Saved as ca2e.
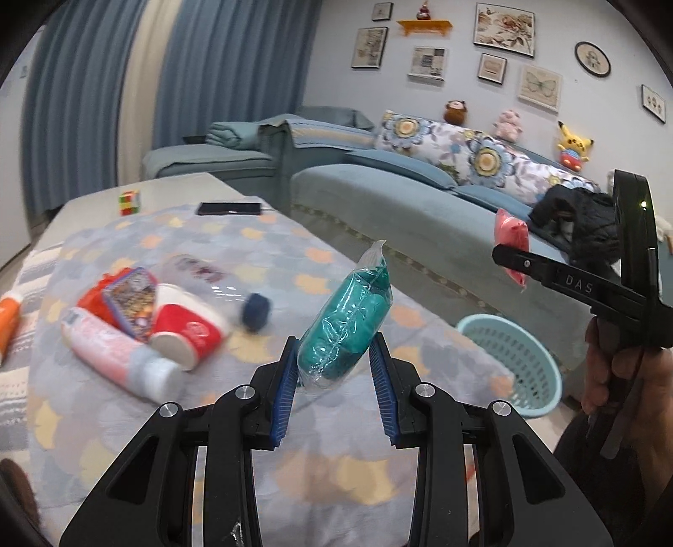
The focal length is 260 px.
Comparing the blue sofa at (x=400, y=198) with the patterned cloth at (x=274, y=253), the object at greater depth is the blue sofa.
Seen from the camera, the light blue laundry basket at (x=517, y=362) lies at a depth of 47 cm.
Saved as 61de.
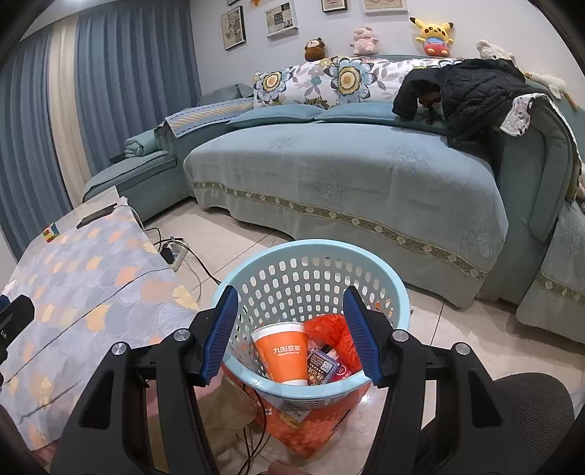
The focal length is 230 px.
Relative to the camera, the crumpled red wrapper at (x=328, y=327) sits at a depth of 35 cm.
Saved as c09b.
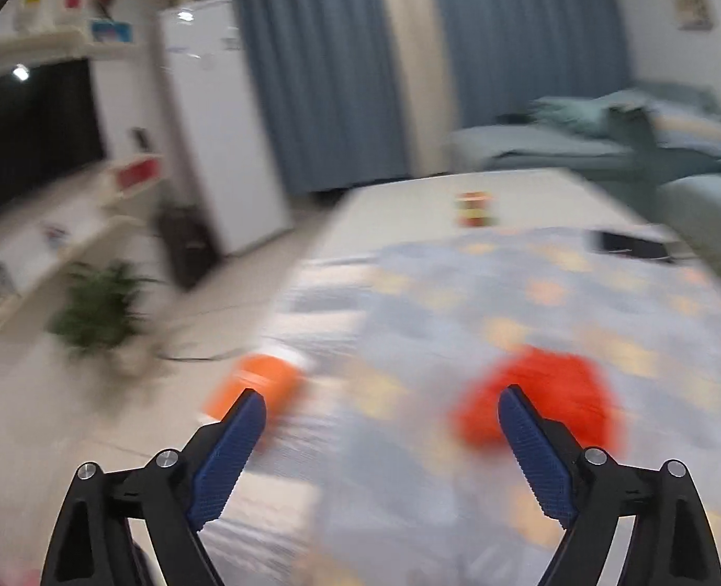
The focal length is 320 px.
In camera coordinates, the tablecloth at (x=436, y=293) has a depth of 41 cm.
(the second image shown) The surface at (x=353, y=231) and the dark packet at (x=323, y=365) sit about 47 cm from each other.
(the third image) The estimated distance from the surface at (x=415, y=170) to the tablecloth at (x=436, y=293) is 180 cm.
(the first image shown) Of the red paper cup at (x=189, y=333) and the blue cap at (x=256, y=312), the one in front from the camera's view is the red paper cup.
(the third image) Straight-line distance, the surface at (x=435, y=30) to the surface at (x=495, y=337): 208 cm.
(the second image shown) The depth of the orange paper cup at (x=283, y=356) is 32 cm.
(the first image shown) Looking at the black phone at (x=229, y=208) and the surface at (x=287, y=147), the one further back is the surface at (x=287, y=147).
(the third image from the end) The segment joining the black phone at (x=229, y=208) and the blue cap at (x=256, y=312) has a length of 40 cm.
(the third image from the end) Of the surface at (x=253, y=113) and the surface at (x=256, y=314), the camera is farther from the surface at (x=253, y=113).
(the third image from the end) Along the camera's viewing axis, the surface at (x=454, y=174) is 124 cm out.
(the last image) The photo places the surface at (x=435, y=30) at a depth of 148 cm.
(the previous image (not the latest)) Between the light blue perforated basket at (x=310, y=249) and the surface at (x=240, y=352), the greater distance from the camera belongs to the light blue perforated basket at (x=310, y=249).
